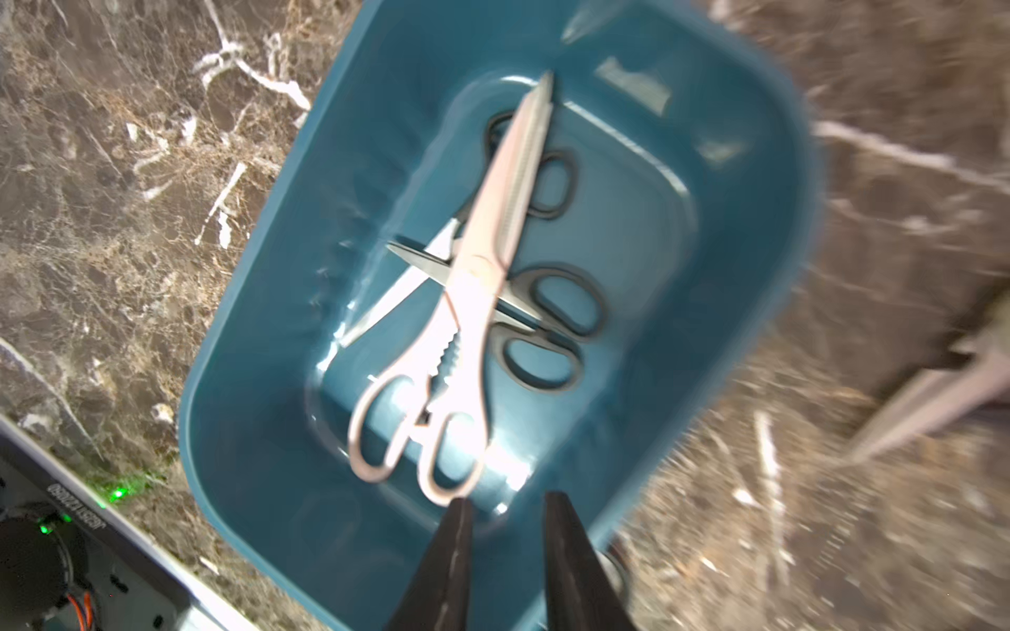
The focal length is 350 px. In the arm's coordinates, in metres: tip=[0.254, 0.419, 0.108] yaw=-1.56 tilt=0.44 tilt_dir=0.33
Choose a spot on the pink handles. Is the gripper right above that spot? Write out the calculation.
Pink handles: pixel (399, 442)
Where the gripper would land: (528, 413)
Error right in the image ≈ -0.067 m
Error up in the image ≈ -0.016 m
Image right, in the arm's axes = (cos(yaw), sin(yaw)) = (cos(-1.56), sin(-1.56)) = (0.011, -1.000)
Image up, in the arm's axes = (-sin(yaw), cos(yaw)) = (1.000, 0.011)
Move = error right * image right + error up * image up = -0.067 * (0.011, -1.000) + (-0.016) * (1.000, 0.011) = (-0.017, 0.067) m
New position = tip + move = (0.254, 0.419) + (-0.017, 0.067) = (0.237, 0.486) m
Distance to move = sqrt((-0.017)^2 + 0.067^2) = 0.069 m
Lined up (within 0.02 m)? 0.069 >= 0.02, so no
